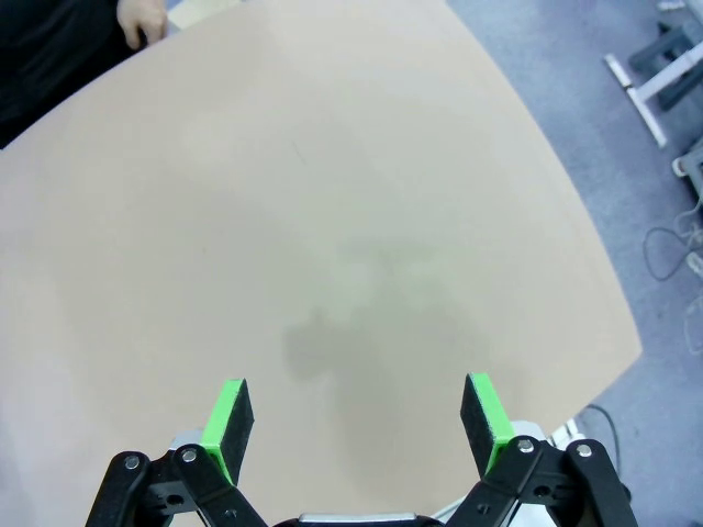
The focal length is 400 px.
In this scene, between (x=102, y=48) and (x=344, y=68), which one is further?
(x=102, y=48)

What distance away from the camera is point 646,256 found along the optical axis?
137.1 cm

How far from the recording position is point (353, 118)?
38.0 cm

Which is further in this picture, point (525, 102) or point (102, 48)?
point (525, 102)

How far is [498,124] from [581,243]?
0.159 metres

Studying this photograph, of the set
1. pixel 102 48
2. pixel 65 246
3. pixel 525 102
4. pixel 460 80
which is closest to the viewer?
pixel 65 246

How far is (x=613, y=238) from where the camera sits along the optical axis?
136.4 centimetres

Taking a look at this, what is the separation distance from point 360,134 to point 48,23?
1.616 feet

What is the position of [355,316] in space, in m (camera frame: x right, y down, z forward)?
(0.004, 0.041, 0.360)

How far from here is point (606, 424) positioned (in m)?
1.278

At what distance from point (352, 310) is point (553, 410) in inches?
9.42

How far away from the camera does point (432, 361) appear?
0.361 m

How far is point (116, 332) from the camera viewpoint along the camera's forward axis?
33.7cm

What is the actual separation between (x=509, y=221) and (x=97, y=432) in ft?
1.551

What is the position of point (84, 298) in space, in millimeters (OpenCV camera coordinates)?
(-267, 26, 336)

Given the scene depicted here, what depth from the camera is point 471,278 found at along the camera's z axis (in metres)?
0.373

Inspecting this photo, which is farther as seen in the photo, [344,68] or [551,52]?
[551,52]

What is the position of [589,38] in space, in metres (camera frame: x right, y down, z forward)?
(1.188, -1.162, 1.499)

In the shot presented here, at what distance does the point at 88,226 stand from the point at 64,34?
1.150ft

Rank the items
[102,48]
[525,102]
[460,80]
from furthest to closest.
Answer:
[525,102]
[102,48]
[460,80]

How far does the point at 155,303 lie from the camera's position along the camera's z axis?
0.344 metres

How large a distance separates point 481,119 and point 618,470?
165.7 cm

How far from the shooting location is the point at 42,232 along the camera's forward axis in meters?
0.337
